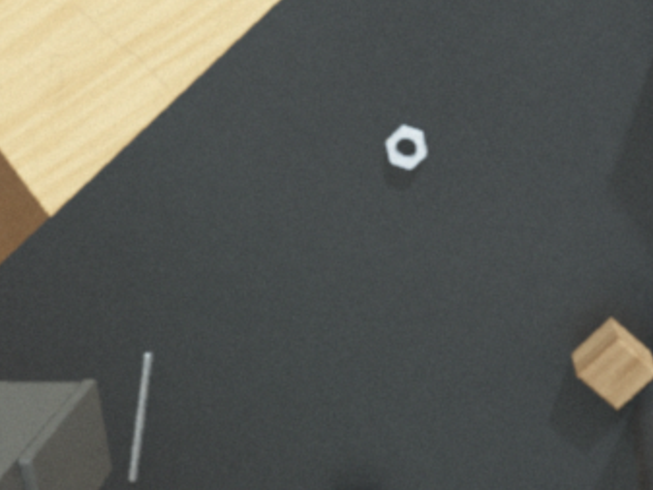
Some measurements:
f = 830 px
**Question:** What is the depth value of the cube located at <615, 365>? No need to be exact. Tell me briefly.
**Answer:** 30 centimetres from the camera.

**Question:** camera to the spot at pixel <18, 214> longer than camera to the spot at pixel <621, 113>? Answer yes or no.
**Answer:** yes

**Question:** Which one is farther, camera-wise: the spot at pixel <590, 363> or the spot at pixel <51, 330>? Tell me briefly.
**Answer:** The farther one is the spot at pixel <51, 330>.

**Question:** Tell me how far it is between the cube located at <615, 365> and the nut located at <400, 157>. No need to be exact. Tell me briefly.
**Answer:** Best guess: 11 centimetres.

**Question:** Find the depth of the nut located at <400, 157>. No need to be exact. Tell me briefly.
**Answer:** It's about 31 centimetres away.

